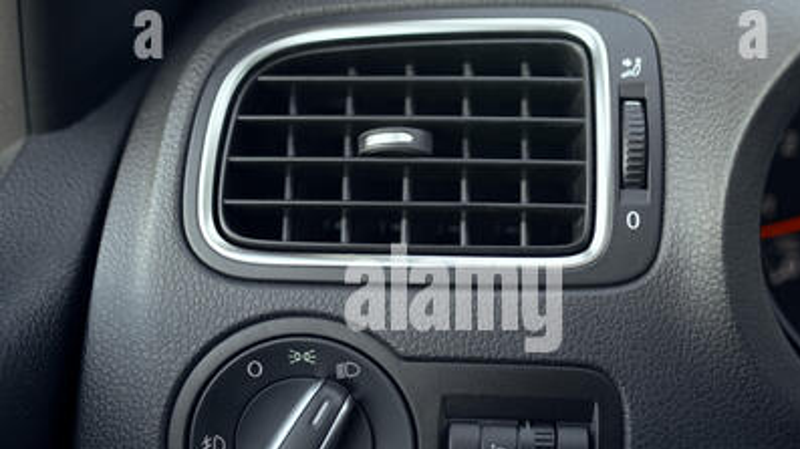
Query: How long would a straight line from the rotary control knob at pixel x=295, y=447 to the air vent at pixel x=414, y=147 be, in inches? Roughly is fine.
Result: I'd say 4 inches.
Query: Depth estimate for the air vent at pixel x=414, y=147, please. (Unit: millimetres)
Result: About 478 millimetres.
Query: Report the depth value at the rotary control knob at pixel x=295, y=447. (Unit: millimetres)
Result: Around 464 millimetres.
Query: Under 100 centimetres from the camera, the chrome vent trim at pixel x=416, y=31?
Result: yep
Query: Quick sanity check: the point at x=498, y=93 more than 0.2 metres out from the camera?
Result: yep
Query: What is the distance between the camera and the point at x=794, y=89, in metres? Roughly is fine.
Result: I'd say 0.47 metres.
